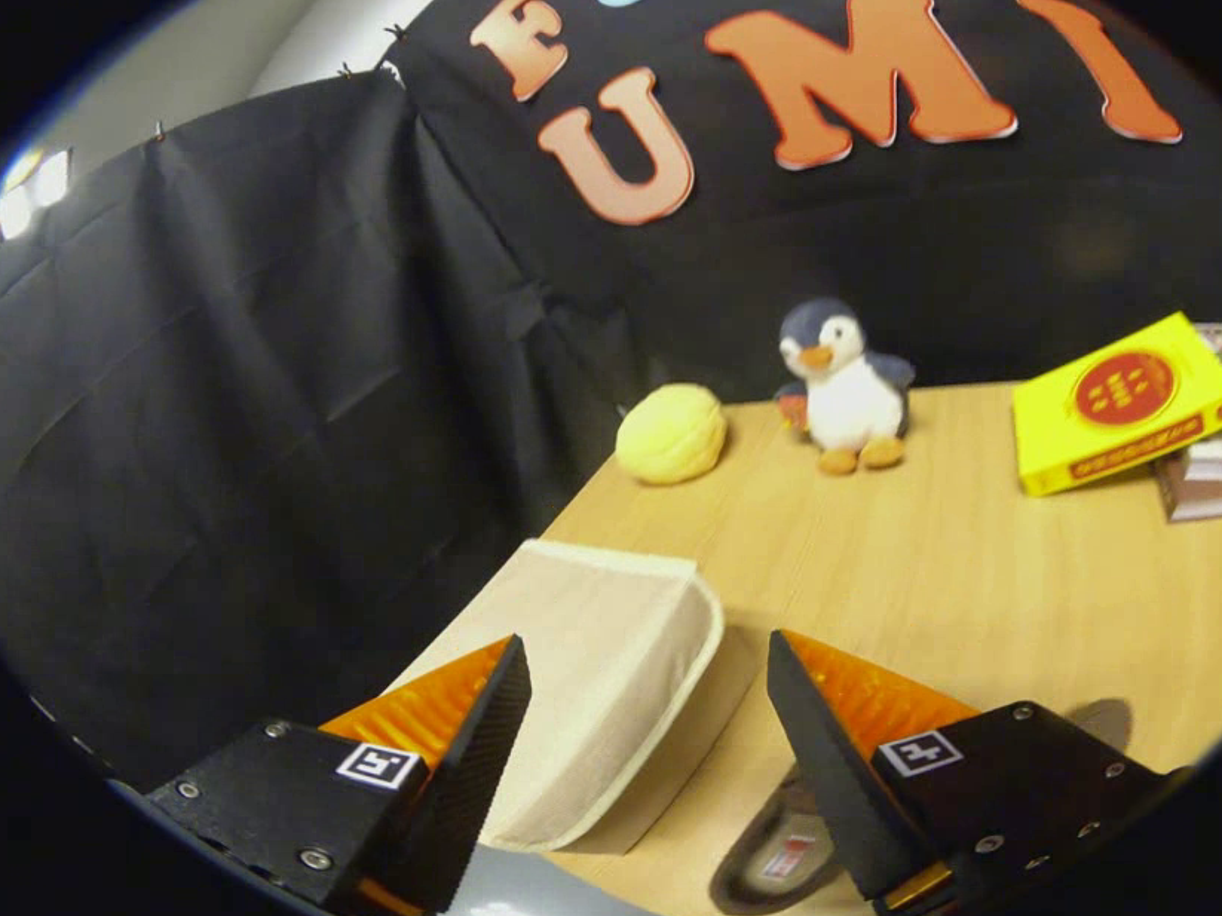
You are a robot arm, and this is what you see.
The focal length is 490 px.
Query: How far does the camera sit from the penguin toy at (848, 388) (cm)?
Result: Around 52.6cm.
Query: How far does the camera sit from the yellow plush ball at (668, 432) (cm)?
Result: Around 66.2cm.
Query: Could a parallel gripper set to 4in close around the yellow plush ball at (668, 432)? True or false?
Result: false
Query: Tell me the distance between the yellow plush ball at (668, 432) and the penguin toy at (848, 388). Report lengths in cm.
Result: Looks like 25.0cm.
